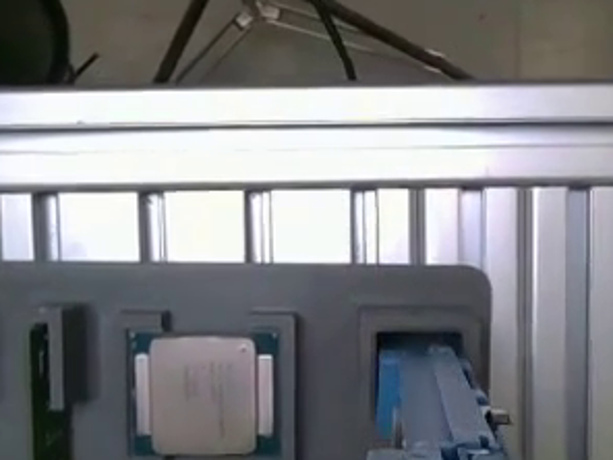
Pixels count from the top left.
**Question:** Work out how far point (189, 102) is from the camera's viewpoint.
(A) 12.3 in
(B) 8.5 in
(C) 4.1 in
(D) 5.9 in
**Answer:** (A)

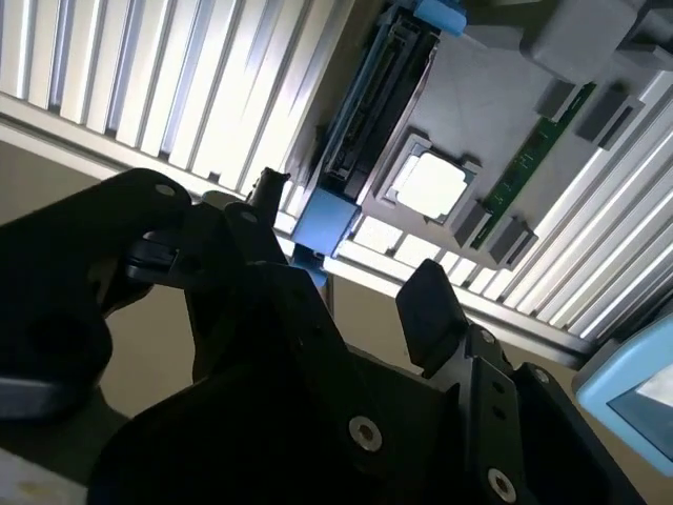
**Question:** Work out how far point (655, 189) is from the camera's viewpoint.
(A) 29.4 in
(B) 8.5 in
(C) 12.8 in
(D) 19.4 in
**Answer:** (C)

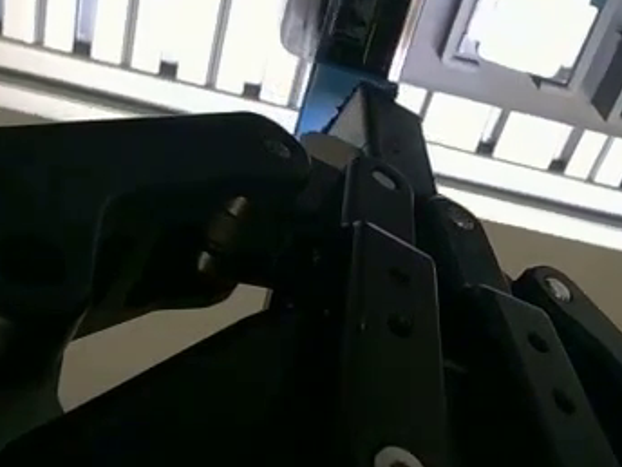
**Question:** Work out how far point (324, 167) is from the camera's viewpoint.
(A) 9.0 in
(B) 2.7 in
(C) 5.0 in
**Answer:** (C)

